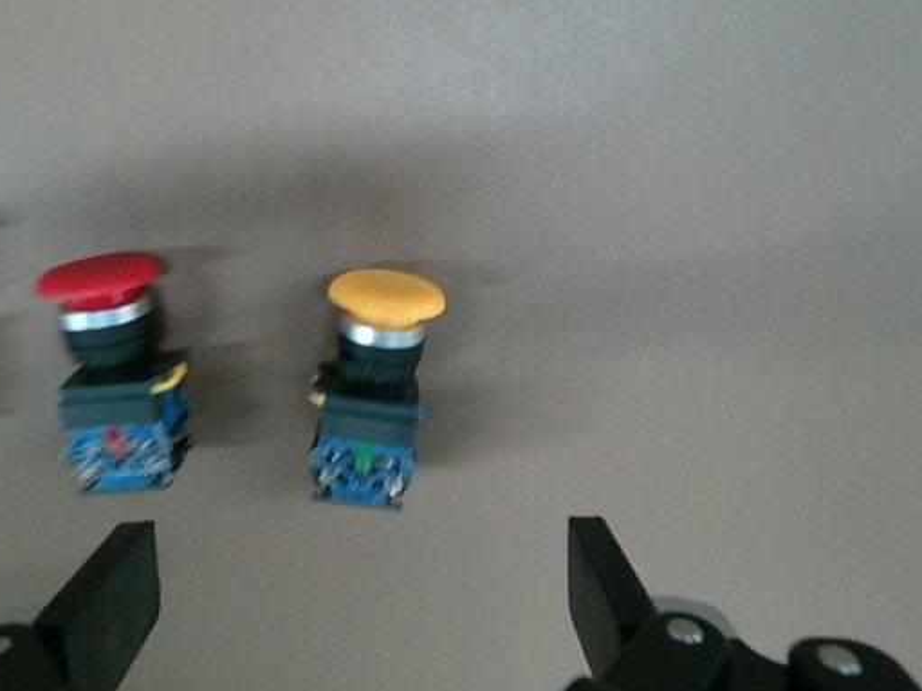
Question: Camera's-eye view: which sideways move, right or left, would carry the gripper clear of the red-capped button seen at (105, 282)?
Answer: right

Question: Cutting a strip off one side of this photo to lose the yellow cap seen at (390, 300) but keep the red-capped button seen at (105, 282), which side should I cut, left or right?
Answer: right

